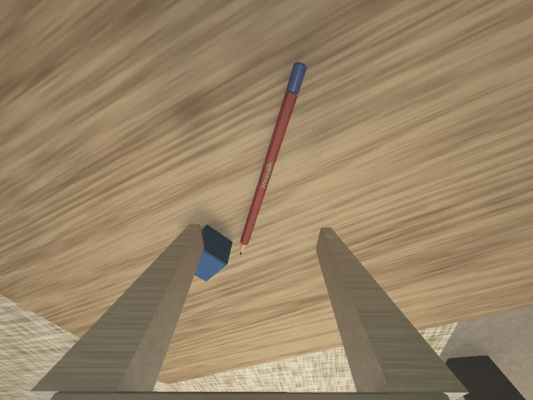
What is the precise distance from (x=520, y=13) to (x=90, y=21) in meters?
0.22

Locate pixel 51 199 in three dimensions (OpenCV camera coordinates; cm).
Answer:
(-16.5, 0.0, 14.4)

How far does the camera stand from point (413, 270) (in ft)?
0.60

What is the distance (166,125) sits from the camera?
4.66 inches

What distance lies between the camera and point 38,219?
0.15m

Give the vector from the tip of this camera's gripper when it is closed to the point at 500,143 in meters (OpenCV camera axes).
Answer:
(0.159, -0.058, 0.024)

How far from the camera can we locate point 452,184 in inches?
5.46

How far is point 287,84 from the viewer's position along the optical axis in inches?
4.24

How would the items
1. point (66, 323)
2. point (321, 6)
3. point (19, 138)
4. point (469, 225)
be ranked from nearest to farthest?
1. point (321, 6)
2. point (19, 138)
3. point (469, 225)
4. point (66, 323)

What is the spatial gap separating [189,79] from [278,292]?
0.651 feet

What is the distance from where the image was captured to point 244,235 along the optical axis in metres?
0.15

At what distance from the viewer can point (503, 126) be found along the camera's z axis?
0.12 m

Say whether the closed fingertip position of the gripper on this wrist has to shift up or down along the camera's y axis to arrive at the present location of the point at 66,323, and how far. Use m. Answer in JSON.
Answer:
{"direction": "down", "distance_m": 0.130}

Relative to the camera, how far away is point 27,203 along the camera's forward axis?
146 mm

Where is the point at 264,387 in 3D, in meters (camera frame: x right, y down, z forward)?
(-0.004, 0.327, 0.328)

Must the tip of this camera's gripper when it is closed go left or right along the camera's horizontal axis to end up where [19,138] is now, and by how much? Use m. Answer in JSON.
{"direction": "left", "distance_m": 0.158}

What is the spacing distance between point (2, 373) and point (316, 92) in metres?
0.60

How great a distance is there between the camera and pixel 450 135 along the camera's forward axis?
4.80 inches

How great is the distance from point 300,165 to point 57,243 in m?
0.22

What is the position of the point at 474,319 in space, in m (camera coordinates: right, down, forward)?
(1.835, 1.055, 1.653)

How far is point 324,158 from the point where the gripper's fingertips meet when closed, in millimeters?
71

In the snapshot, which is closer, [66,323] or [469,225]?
[469,225]

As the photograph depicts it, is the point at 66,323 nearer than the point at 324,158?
No

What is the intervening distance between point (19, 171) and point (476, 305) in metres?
0.44

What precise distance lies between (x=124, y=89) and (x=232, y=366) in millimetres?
364

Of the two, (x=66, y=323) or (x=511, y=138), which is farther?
(x=66, y=323)

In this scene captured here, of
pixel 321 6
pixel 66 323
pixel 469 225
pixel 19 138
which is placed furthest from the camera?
pixel 66 323
